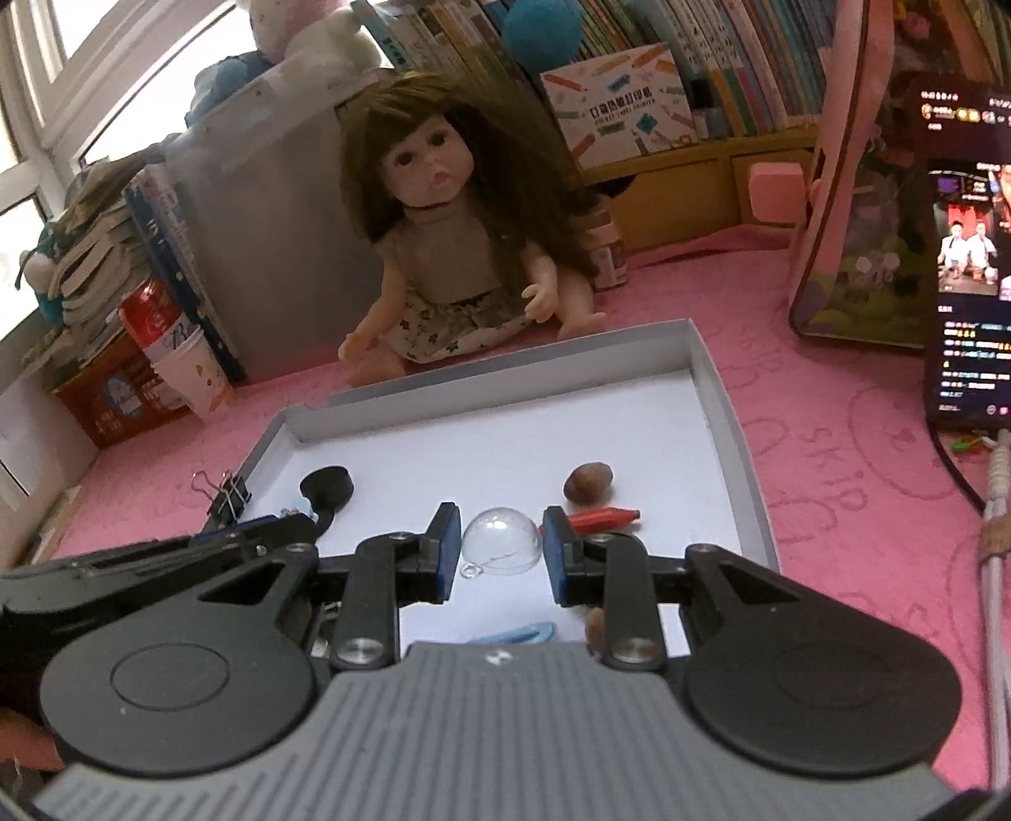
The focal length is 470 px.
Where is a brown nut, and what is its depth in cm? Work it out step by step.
Location: (587, 483)
Endpoints: (576, 503), (600, 462)
Size in the image = sqrt((600 - 576)^2 + (503 - 462)^2) = 48 px
Physical size: about 2.2 cm
Depth = focal length * physical size / size in the image = 470 * 2.2 / 48 = 21.5 cm
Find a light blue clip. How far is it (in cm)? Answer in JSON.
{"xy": [542, 631], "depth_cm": 16.6}
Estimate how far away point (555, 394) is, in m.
0.289
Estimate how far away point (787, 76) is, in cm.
30.4
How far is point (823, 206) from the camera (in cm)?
19.4
